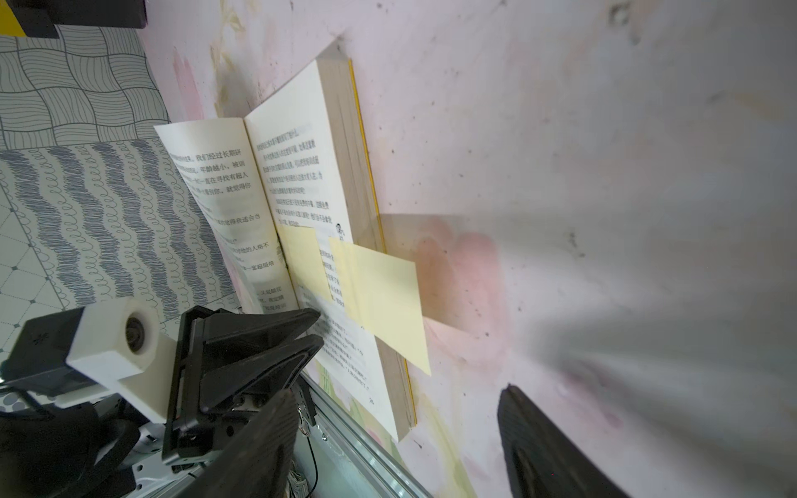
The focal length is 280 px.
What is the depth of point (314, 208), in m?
0.171
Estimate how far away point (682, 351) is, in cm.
7.2
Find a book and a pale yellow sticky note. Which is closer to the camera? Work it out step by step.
Book: at (275, 168), depth ≈ 19.7 cm
Pale yellow sticky note: at (377, 279), depth ≈ 13.5 cm
Comparison: 13.5 < 19.7
Closer to the camera: pale yellow sticky note
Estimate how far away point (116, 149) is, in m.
0.552
